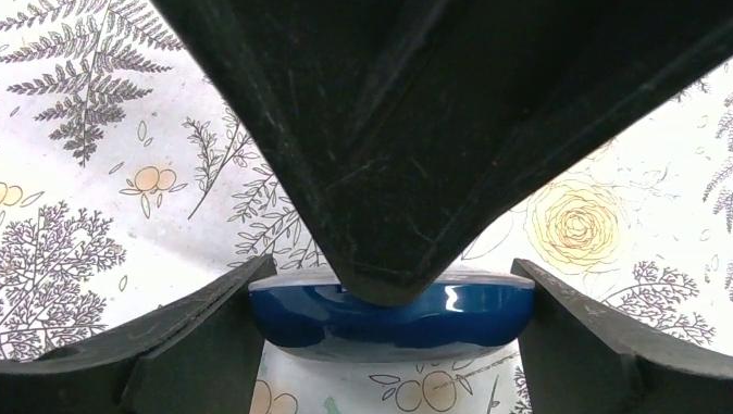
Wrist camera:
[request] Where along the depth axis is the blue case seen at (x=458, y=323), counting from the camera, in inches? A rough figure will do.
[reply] Around 4 inches.
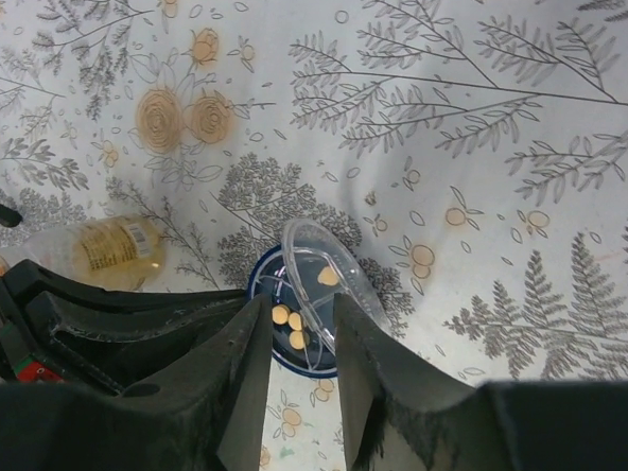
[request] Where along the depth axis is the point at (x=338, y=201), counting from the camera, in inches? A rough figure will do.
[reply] Around 9 inches.
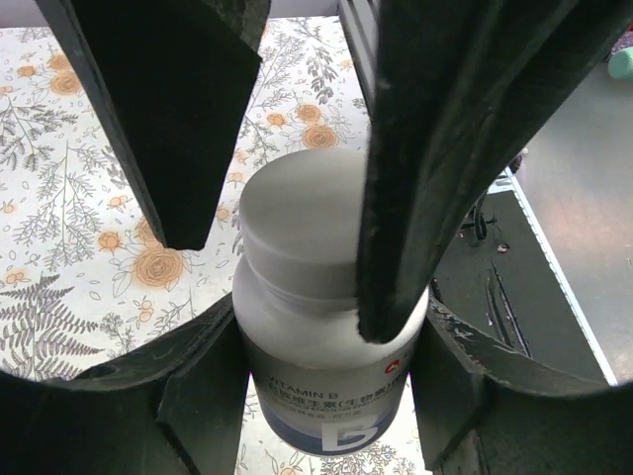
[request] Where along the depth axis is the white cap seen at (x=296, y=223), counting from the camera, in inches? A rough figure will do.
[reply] Around 3 inches.
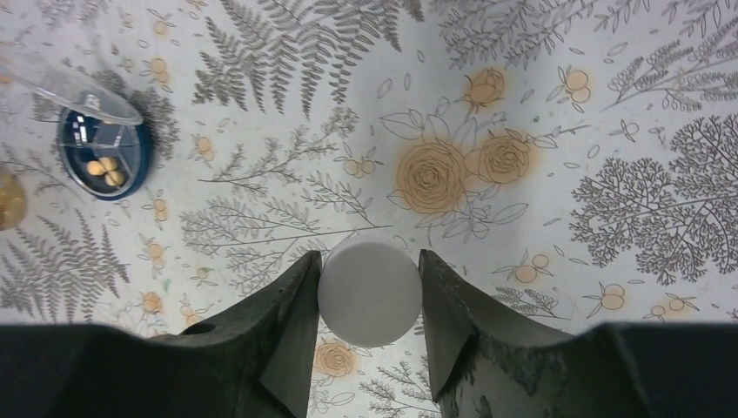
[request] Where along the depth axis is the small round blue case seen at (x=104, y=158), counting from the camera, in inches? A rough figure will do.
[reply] Around 10 inches.
